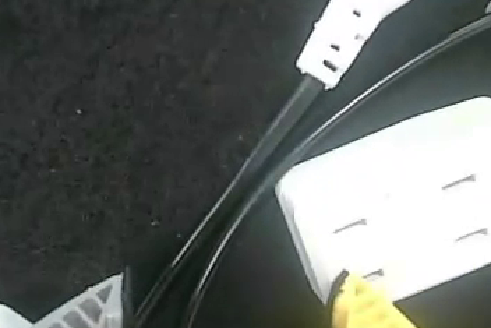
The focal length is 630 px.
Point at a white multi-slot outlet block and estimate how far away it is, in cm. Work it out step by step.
Position in the image: (421, 198)
Opposite edges: (403, 122), (462, 274)
Size in the image = √((462 − 403)² + (274 − 122)²) = 163 px
Real size ≈ 3.0 cm
Distance = focal length × real size ÷ size in the image = 630 × 3.0 ÷ 163 = 11.6 cm
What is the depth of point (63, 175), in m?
0.126
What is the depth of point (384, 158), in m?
0.114
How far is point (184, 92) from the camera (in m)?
0.126
